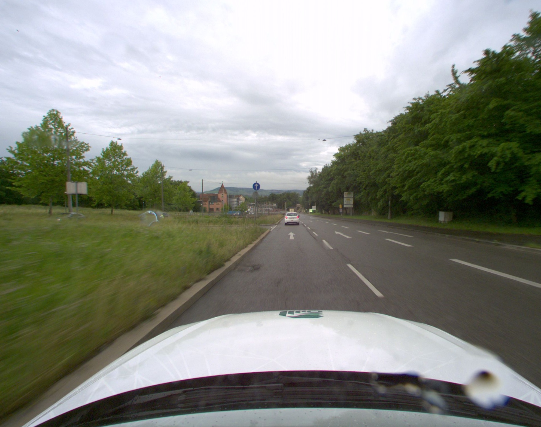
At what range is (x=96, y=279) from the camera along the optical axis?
408 cm

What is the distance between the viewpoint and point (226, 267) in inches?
270

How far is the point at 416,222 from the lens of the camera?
2211cm

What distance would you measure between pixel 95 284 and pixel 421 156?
1712cm

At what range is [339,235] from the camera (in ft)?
51.1

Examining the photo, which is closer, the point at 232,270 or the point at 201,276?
the point at 201,276

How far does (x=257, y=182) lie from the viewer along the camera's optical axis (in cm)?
2038

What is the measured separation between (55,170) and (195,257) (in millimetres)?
40387

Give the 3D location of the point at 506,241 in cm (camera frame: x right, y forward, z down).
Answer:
(958, 976, 112)

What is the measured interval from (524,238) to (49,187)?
154 ft

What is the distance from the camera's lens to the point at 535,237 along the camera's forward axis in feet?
32.4

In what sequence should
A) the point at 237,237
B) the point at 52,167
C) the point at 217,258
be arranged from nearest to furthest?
1. the point at 217,258
2. the point at 237,237
3. the point at 52,167

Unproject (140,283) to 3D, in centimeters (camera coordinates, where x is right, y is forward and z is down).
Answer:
(-168, 372, 92)

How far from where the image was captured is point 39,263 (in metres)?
4.36

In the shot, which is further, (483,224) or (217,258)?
(483,224)

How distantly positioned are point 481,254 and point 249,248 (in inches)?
314

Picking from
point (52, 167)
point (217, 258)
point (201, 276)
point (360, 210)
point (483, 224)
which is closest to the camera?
point (201, 276)

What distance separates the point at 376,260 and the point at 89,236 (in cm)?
873

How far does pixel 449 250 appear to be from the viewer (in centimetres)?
880

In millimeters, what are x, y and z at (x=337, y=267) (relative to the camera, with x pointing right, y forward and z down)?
(1804, 6884, 1418)

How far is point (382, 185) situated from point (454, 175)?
17.9 meters

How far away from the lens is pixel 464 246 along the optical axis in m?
9.82

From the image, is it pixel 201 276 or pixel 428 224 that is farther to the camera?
pixel 428 224
